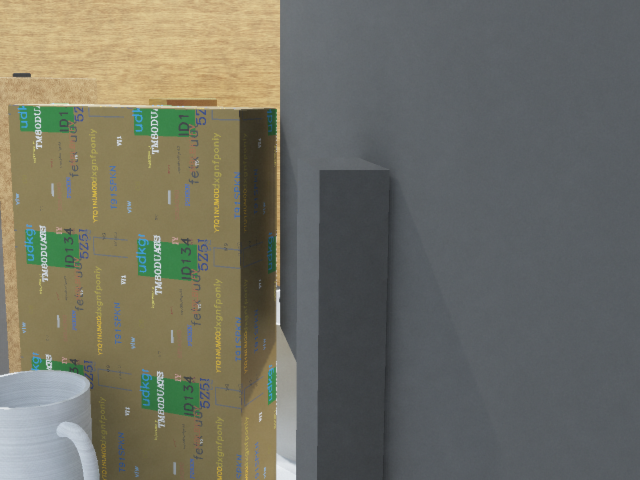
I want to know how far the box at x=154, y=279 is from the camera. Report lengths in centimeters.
roughly 63.1 cm

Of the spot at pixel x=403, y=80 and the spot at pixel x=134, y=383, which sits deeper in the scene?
the spot at pixel x=134, y=383

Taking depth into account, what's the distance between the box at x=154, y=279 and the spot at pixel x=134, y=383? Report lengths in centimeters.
roughly 8.3 cm

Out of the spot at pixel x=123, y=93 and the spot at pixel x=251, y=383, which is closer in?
the spot at pixel x=251, y=383

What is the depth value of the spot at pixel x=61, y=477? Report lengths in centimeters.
roughly 59.6 cm

